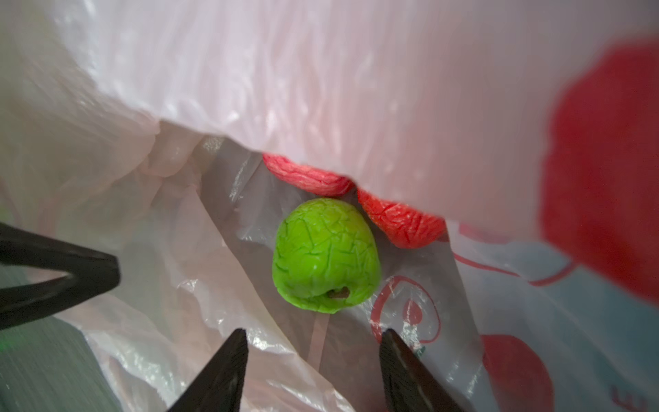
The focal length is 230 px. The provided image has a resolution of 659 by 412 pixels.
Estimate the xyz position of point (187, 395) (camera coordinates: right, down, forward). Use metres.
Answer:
(-0.036, 0.047, 0.062)

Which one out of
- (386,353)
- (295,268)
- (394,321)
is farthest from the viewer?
(394,321)

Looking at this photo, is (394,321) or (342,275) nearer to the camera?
(342,275)

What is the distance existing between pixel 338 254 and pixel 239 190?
113mm

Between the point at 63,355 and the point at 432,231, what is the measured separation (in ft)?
1.07

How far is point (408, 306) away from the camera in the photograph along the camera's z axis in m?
0.15

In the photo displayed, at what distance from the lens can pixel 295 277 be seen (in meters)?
0.11

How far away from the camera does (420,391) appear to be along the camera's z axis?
0.06m

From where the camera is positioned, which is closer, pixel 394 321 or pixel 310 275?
pixel 310 275

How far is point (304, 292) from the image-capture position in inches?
4.24

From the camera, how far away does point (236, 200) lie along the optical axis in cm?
18.5

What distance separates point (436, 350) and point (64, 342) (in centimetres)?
31.8

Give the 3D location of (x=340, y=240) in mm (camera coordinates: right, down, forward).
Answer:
(9, 15, 108)

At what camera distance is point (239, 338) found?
0.281 ft

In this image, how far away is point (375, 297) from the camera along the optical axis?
0.15 m

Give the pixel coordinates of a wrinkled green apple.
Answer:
(326, 255)

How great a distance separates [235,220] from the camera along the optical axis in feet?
0.60

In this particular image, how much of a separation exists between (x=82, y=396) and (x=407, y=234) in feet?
0.99
